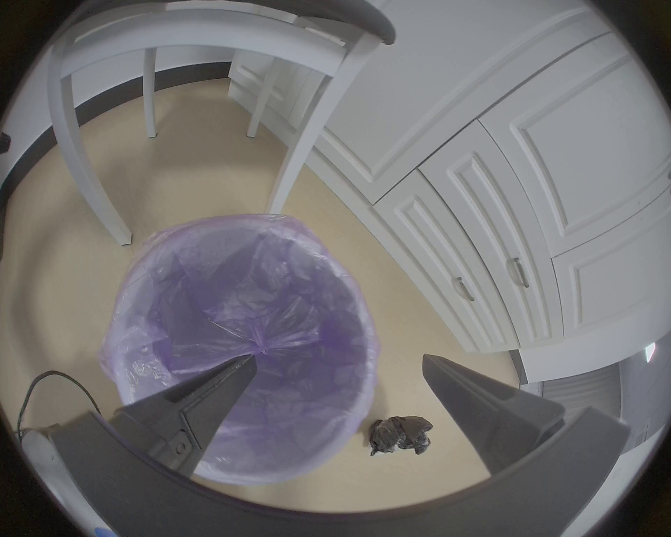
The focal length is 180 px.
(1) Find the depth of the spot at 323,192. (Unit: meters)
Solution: 0.571 meters from the camera.
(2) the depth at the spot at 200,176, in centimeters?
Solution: Estimated at 36.9 centimeters.
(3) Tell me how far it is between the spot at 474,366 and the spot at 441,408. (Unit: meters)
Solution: Around 0.365 meters.
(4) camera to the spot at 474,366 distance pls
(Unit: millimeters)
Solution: Estimated at 709 millimeters.
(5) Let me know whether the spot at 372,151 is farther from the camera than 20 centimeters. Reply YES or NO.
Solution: YES
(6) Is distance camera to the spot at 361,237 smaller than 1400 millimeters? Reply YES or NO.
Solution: YES
